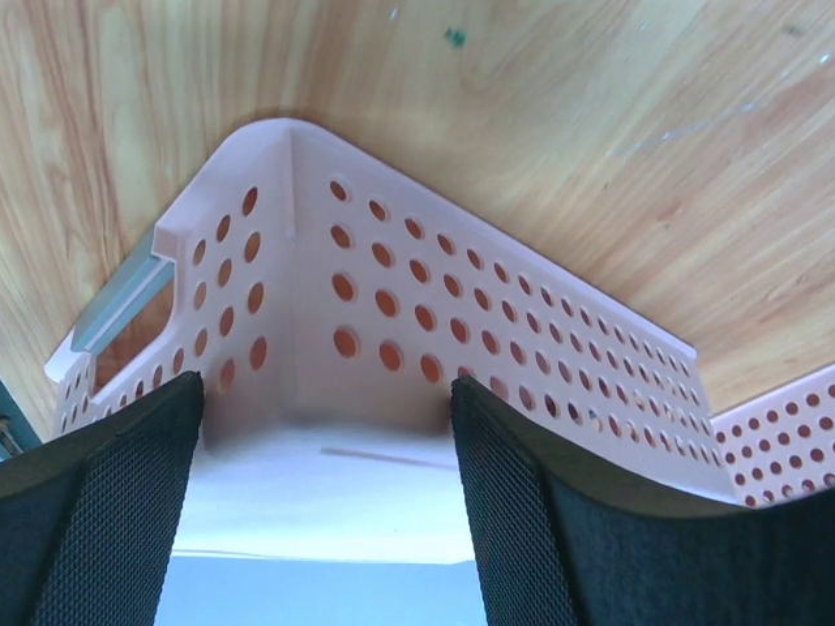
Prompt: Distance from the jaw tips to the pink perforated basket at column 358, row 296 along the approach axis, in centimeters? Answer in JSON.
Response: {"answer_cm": 1.1}

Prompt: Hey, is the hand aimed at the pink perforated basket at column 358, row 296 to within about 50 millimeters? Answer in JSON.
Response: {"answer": true}

